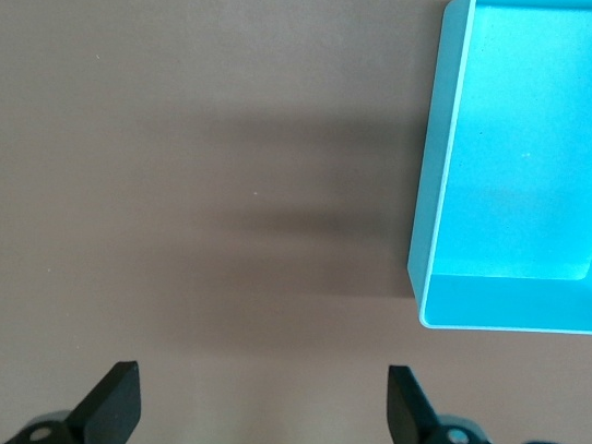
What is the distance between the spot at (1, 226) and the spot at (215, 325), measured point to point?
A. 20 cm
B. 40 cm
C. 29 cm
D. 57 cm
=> C
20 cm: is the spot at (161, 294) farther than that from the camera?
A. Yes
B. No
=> A
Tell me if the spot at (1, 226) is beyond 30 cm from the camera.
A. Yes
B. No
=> A
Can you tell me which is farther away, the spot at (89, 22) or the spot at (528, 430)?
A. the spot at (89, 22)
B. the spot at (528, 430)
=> B
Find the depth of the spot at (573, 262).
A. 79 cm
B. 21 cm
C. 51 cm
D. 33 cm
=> C
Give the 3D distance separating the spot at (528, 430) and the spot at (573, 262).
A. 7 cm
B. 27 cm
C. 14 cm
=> B
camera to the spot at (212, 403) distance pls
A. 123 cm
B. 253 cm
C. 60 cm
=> C
